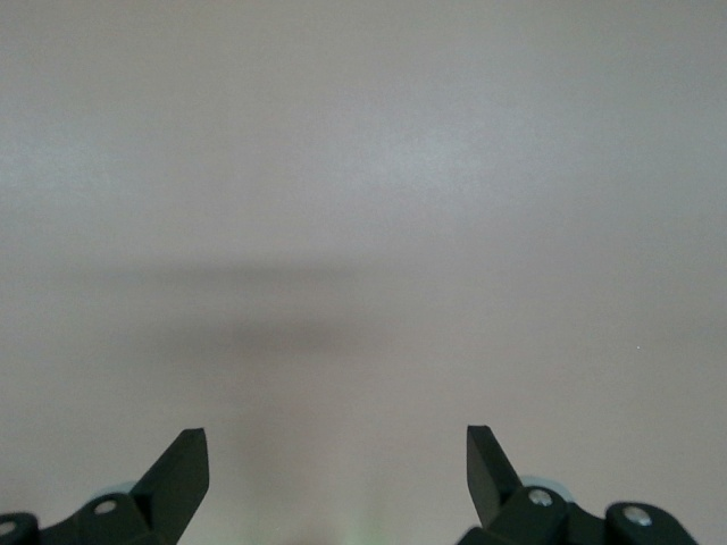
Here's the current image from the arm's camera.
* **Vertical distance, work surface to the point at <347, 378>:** 0.0 cm
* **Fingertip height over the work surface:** 44.0 cm
